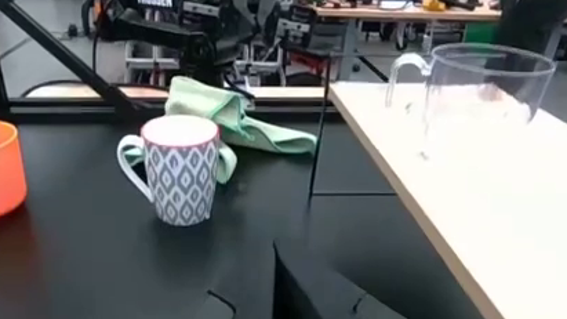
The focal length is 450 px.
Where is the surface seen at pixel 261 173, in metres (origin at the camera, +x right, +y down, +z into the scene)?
(-0.032, 0.020, 0.623)

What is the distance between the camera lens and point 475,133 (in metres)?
0.32

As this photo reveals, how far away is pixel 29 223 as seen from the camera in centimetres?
47.2

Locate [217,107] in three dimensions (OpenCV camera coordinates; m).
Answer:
(-0.095, -0.074, 0.632)

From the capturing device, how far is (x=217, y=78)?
732 millimetres

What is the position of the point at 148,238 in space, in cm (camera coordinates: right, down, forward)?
(-14.8, 8.6, 47.0)

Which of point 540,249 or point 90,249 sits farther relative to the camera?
point 90,249

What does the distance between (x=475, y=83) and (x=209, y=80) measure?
501mm

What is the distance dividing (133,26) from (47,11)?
4636 millimetres

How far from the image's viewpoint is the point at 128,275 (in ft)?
1.37

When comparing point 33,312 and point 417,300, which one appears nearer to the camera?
point 33,312

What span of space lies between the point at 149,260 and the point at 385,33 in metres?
3.99

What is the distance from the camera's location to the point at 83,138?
26.52 inches

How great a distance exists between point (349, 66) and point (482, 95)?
125.19 inches

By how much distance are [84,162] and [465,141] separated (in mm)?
495

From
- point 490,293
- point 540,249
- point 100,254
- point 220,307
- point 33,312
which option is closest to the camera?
point 220,307

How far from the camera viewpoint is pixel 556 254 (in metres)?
0.27

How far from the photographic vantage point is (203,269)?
43.5 cm

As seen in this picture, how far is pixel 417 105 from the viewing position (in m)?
0.47

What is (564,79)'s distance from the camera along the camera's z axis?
14.888ft

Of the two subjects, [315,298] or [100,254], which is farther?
[100,254]

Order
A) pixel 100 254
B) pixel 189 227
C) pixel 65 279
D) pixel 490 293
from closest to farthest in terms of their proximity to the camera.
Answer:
pixel 490 293 < pixel 65 279 < pixel 100 254 < pixel 189 227

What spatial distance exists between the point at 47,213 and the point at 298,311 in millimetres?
502
